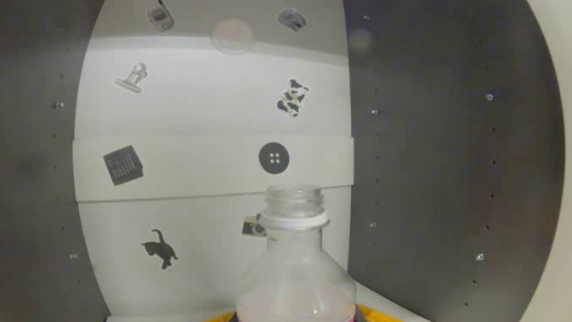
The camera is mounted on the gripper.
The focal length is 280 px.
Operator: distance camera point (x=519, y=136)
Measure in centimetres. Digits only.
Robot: 16.5
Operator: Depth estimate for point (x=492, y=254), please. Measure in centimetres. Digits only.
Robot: 18.4
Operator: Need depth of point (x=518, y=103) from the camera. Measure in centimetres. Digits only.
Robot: 16.4
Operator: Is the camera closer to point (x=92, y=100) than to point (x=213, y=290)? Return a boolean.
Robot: True
